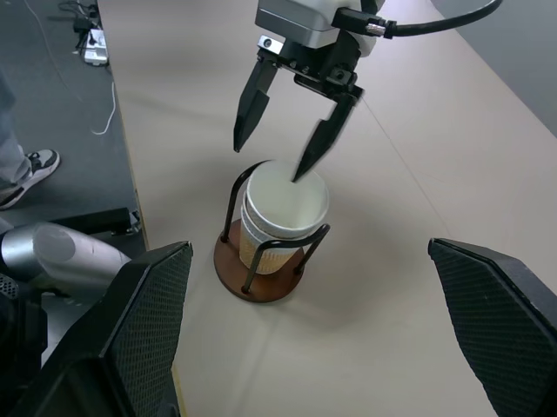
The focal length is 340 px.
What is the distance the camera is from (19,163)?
3.204ft

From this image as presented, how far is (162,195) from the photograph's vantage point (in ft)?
1.344

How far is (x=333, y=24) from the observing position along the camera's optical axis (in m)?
0.202

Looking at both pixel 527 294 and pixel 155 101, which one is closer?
pixel 527 294

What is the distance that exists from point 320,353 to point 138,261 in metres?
0.320

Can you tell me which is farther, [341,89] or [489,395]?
[341,89]

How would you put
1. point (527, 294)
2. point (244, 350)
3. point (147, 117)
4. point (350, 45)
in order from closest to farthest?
point (527, 294) → point (350, 45) → point (244, 350) → point (147, 117)

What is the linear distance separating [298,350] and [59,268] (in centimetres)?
35.9

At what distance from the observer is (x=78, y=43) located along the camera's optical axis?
1.489 m

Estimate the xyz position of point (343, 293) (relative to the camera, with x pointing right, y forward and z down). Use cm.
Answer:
(8.0, 39.7, 9.8)

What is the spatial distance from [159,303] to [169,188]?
1.176 ft

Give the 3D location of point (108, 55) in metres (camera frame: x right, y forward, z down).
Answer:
(-0.249, 0.510, -0.231)

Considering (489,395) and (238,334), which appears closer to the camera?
(489,395)

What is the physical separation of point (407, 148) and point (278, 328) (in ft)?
1.223

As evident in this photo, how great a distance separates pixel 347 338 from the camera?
372 mm

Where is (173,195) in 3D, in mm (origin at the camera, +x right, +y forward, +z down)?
(-121, 413, -15)

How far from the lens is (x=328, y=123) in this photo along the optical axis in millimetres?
251

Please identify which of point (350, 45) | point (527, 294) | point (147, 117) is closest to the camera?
point (527, 294)

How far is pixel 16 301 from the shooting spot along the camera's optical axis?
40.7 centimetres

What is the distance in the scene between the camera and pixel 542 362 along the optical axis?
0.062 metres

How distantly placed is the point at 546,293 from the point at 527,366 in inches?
0.59

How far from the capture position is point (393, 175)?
0.524 metres

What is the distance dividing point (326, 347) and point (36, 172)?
1.123 m
